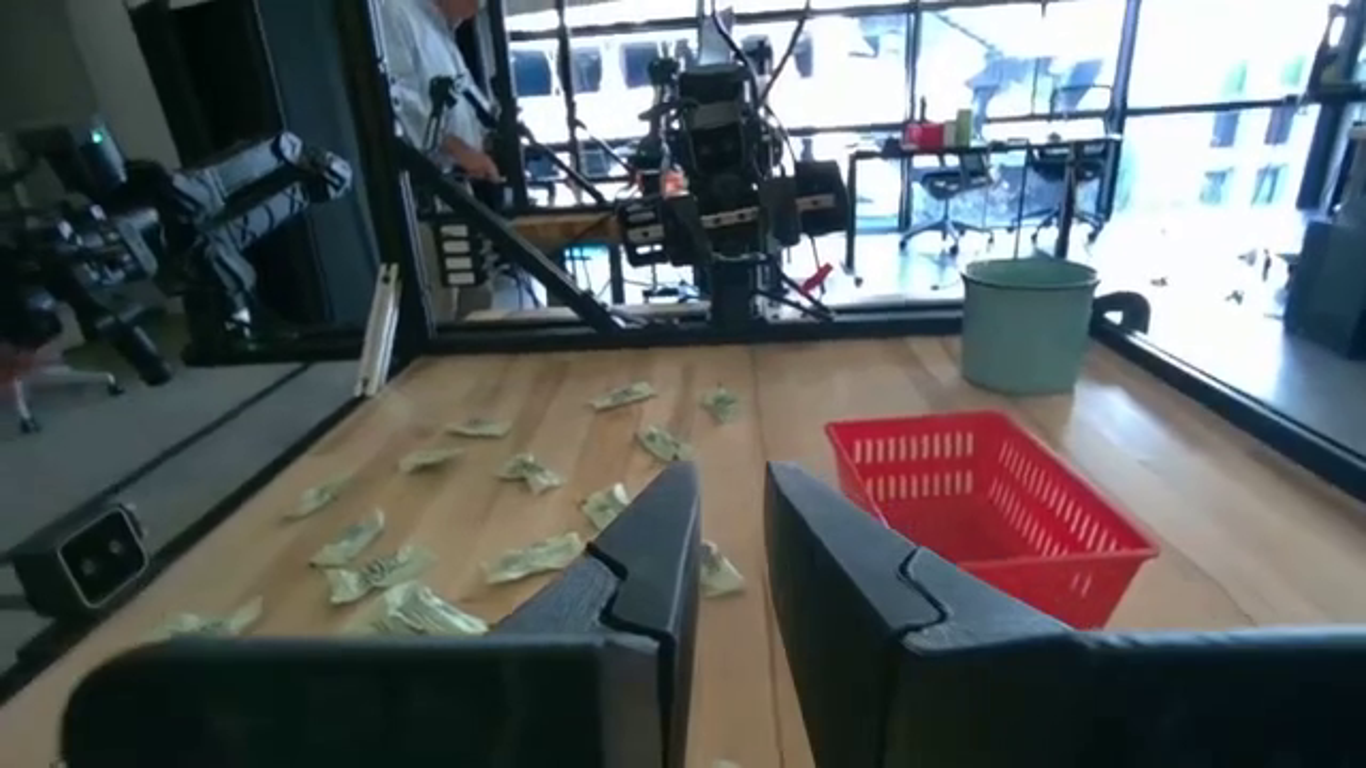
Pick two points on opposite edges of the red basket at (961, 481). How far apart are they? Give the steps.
Physical size ≈ 16.5 cm
Edges: (862, 420), (1129, 580)
Apparent size = √((1129 - 862)² + (580 - 420)²) = 311 px
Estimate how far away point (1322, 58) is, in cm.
341.1
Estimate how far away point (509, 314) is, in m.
0.869
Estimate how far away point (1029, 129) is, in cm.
400.3
